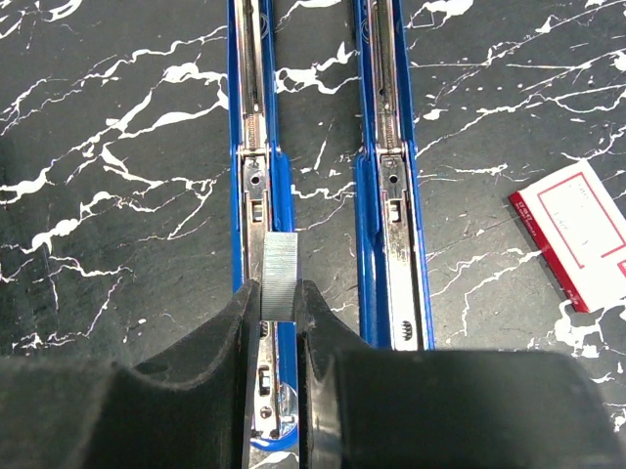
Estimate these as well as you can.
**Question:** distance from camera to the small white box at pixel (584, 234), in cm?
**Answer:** Roughly 21.2 cm.

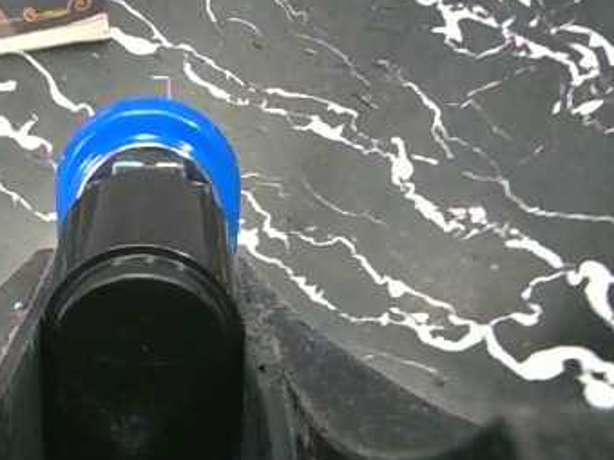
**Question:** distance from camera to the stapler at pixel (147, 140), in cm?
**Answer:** Roughly 14.4 cm.

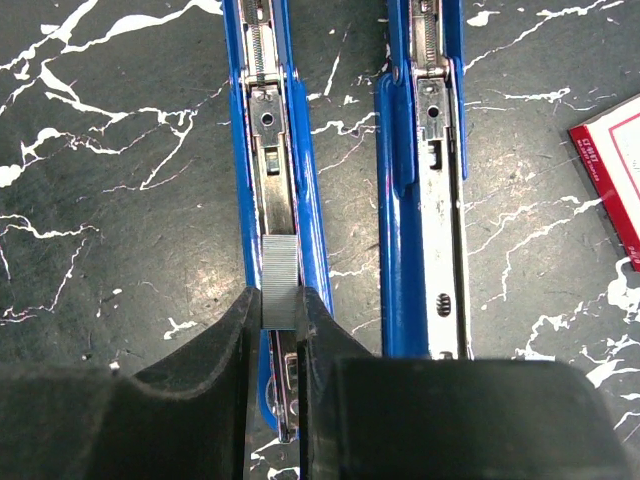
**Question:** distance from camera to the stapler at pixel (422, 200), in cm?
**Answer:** Roughly 15.9 cm.

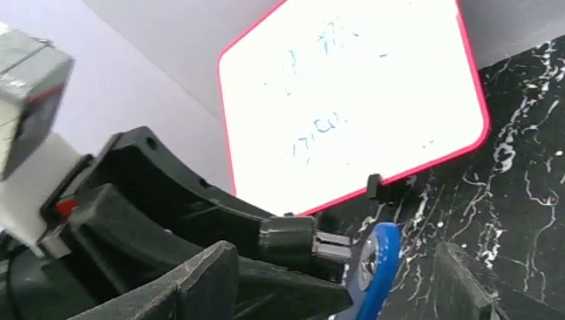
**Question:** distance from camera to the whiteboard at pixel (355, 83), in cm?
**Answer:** Roughly 60.1 cm.

